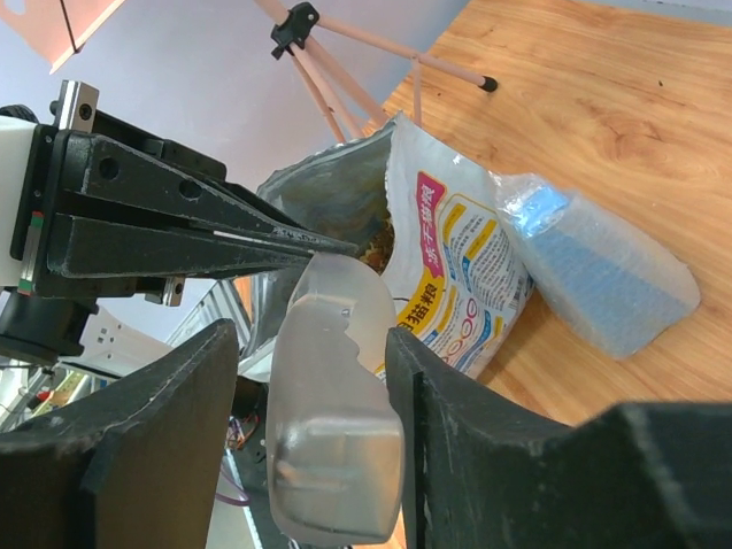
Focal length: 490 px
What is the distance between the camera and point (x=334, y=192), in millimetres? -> 446 millimetres.
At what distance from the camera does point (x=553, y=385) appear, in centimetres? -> 51.5 centimetres.
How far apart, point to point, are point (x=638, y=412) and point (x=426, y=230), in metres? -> 0.367 metres.
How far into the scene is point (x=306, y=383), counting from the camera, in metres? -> 0.109 metres.
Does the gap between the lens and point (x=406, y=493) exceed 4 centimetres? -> Yes.
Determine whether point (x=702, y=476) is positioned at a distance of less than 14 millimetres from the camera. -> No.
